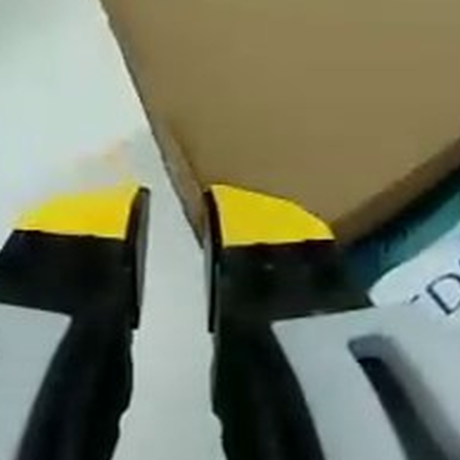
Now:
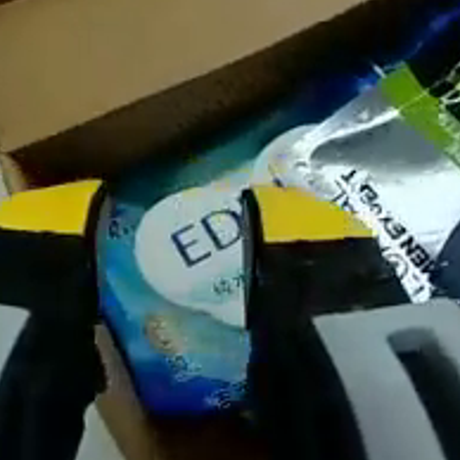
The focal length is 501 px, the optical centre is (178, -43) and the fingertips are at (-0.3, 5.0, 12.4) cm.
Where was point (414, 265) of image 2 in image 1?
out of view
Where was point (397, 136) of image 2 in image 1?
out of view
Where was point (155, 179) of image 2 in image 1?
[378, 255]
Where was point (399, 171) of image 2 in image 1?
out of view
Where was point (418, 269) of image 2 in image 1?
out of view
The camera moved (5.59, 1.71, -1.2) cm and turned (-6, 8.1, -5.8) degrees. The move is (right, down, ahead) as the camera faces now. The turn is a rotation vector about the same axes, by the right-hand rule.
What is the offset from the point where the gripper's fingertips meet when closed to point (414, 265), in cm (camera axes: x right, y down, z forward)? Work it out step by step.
Same point in image 1: out of view, so can't triangulate
Depth ≈ 15.5 cm
Right of the camera ≈ 9.4 cm
Down from the camera ≈ 12.3 cm
From the fingertips = (right, down, depth) − fingertips = (9.4, 12.3, 15.5) − (-0.3, 5.0, 12.4) = (9.7, 7.3, 3.1) cm
Between the fingers? no
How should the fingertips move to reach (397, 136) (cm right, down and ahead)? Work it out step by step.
Same point in image 1: out of view, so can't triangulate
Depth ≈ 20.0 cm
Right of the camera ≈ 9.9 cm
Down from the camera ≈ 8.1 cm
From the fingertips = (right, down, depth) − fingertips = (9.9, 8.1, 20.0) − (-0.3, 5.0, 12.4) = (10.2, 3.1, 7.6) cm
Between the fingers? no
